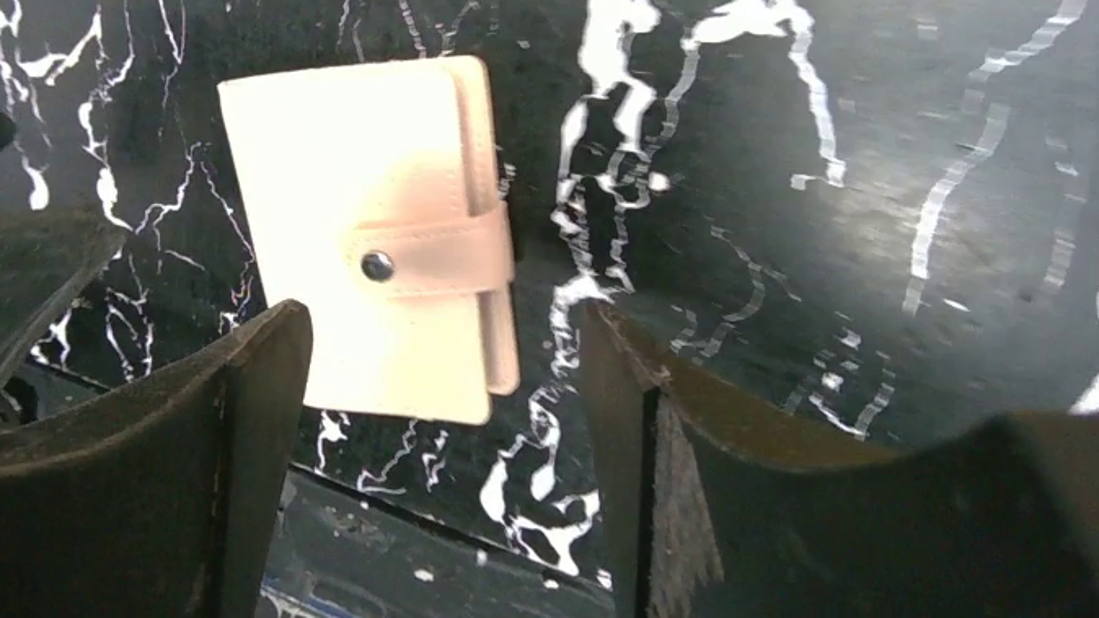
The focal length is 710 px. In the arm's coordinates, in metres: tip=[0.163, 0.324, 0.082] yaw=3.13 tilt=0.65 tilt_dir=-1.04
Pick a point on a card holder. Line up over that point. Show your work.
Card holder: pixel (362, 141)
Spot straight below the gripper: (515, 240)
Error right in the picture ≈ -0.041 m
Error up in the picture ≈ 0.027 m
Picture right, in the arm's axes = (cos(yaw), sin(yaw)) = (cos(3.13), sin(3.13)) = (-1.000, 0.012)
Picture up, in the arm's axes = (-sin(yaw), cos(yaw)) = (-0.012, -1.000)
Move = error right × picture right + error up × picture up = -0.041 × (-1.000, 0.012) + 0.027 × (-0.012, -1.000) = (0.041, -0.027) m
Target = tip + move = (0.163, 0.324) + (0.041, -0.027) = (0.204, 0.297) m
Distance to move = √(0.041² + (-0.027)²) = 0.049 m
Lined up before the move (within 0.02 m)? 0.049 ≥ 0.02, so no
